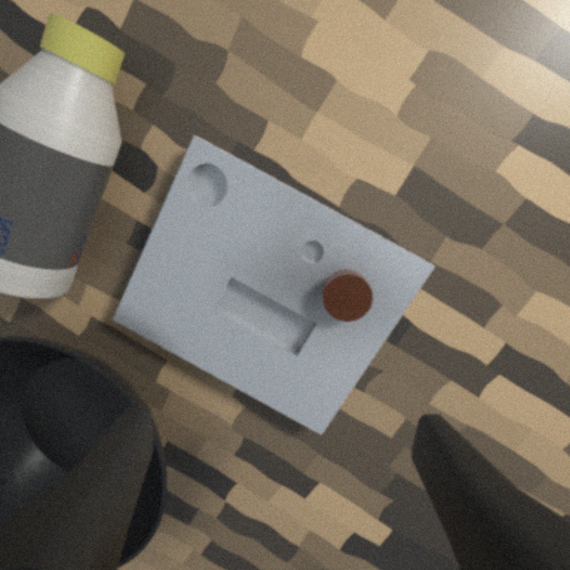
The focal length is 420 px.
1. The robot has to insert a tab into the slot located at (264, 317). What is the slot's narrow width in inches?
0.7 in
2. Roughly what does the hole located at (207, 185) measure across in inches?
0.7 in
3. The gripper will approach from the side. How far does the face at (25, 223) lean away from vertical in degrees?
62 degrees
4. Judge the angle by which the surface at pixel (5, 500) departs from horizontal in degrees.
58 degrees
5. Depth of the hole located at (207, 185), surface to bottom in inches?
0.3 in
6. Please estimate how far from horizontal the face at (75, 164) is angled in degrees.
53 degrees
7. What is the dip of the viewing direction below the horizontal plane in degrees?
77 degrees
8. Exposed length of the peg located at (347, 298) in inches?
0.5 in
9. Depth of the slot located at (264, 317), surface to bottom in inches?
0.3 in
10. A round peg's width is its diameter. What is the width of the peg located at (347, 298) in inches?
0.8 in
